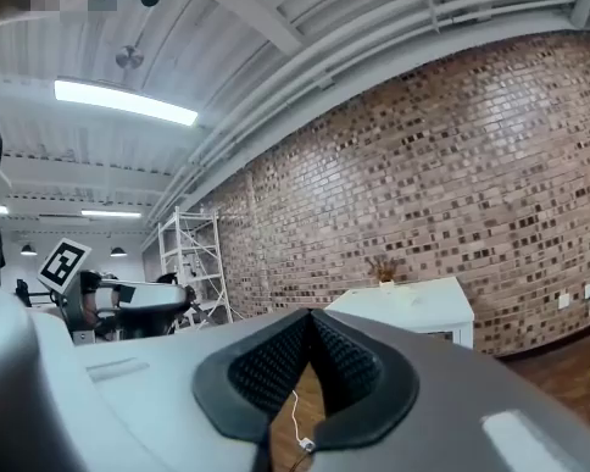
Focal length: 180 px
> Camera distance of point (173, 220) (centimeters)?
about 231.6 cm
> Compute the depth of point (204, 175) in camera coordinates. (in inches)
about 122.0 in
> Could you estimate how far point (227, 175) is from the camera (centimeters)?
about 257.8 cm
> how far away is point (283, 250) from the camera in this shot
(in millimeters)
about 1906 mm
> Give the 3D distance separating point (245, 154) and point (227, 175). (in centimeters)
about 48.4 cm
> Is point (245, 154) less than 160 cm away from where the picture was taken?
no
